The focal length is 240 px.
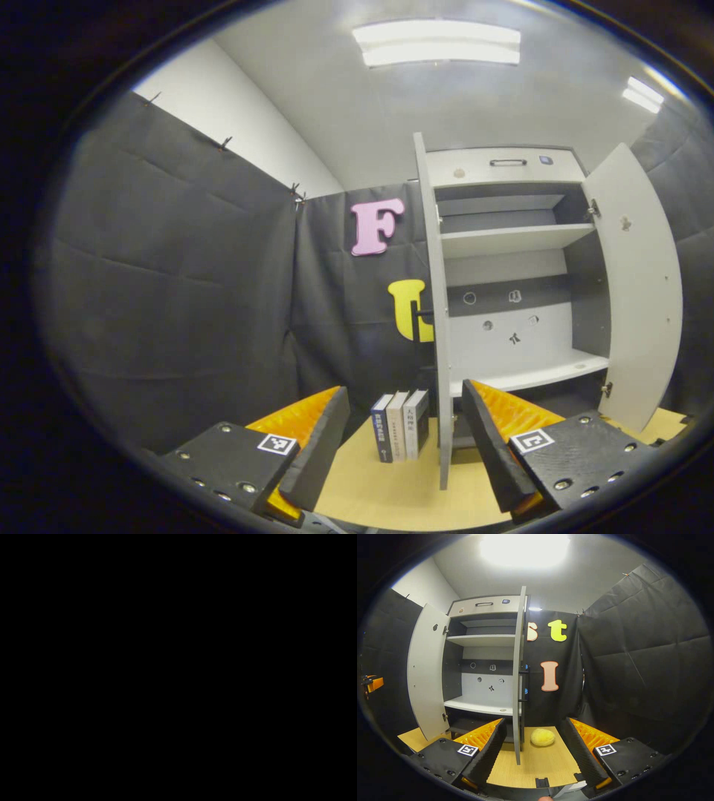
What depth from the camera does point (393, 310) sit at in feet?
3.239

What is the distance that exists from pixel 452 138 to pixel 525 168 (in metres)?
1.664

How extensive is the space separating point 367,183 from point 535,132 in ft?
6.317

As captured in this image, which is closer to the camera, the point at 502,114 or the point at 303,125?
the point at 502,114

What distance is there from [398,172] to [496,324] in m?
2.271

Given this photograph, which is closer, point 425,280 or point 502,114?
point 425,280

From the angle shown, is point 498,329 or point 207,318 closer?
point 498,329

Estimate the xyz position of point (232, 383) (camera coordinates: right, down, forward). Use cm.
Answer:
(-59.4, 57.9, 84.7)

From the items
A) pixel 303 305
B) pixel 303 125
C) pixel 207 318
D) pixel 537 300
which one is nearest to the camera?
pixel 537 300

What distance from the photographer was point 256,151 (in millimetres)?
1401

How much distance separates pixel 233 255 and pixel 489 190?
44.41 inches

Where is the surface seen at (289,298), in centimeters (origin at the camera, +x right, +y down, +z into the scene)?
(-32.2, 16.8, 110.1)

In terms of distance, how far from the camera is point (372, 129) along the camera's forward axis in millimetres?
1935

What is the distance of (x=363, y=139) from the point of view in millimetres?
2075

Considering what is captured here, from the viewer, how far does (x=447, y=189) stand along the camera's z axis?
64.4 cm

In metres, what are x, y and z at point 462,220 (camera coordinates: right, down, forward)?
(0.381, -0.198, 0.797)

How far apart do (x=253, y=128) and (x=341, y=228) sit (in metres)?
1.240

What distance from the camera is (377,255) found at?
1061 millimetres

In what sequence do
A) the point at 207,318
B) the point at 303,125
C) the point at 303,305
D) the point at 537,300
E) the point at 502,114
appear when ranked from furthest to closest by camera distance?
1. the point at 303,125
2. the point at 502,114
3. the point at 303,305
4. the point at 207,318
5. the point at 537,300

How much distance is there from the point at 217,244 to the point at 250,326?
0.467 m

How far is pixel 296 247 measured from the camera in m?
1.172

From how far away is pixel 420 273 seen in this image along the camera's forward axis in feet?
3.274

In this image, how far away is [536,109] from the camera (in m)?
1.144
